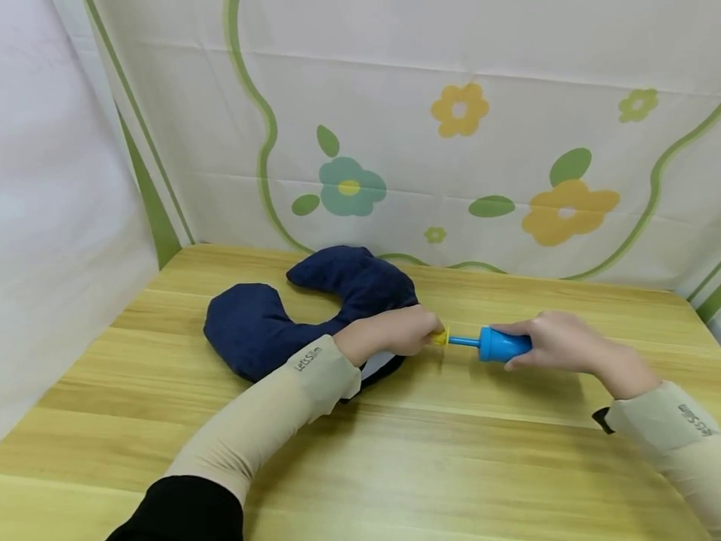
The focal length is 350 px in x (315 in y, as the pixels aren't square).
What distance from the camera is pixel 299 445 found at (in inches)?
17.65

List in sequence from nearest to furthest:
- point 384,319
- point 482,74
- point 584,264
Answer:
point 384,319, point 482,74, point 584,264

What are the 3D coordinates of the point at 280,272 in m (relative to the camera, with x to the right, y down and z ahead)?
(-0.151, 0.004, 0.687)

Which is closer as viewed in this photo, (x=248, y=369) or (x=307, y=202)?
(x=248, y=369)

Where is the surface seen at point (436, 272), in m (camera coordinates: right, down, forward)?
(0.154, 0.004, 0.692)

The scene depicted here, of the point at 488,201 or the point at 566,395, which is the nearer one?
the point at 566,395

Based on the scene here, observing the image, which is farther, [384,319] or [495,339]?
[495,339]

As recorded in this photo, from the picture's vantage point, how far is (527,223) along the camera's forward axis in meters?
0.59

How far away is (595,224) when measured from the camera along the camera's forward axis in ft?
1.88

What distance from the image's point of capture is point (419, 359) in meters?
0.53

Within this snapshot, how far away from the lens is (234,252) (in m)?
0.74

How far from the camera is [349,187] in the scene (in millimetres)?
618

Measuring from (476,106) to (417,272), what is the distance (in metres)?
0.34

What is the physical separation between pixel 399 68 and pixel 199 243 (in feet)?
1.79

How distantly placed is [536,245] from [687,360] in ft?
1.04

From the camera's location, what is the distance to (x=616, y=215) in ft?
1.83

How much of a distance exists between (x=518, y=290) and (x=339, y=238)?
37.0 cm

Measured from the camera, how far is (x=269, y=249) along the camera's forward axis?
0.74 meters

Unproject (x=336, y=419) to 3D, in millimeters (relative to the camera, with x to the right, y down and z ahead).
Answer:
(-31, 219, 468)

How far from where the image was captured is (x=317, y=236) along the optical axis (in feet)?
2.31

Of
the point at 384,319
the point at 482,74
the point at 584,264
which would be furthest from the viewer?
the point at 584,264

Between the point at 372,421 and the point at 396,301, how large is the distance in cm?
19.3

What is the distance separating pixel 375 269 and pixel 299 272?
5.85 inches
